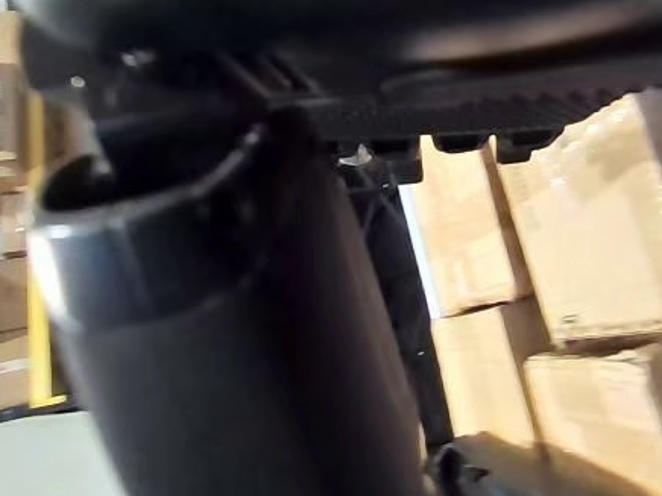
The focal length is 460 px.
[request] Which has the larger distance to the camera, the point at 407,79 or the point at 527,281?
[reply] point at 527,281
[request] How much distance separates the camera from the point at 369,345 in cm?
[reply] 6.0
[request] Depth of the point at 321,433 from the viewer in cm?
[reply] 5.2
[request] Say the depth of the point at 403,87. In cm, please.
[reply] 5.7
